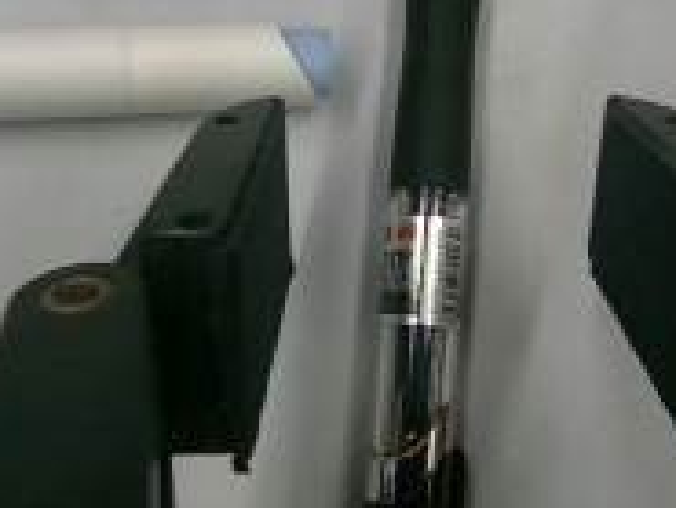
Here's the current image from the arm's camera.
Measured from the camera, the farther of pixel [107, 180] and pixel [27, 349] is pixel [107, 180].
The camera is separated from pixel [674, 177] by 8.0 cm.
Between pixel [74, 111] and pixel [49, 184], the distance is 1.2 cm.
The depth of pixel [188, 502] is 11.3 cm.
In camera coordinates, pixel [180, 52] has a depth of 10.8 cm.
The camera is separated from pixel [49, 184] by 11.6 cm.
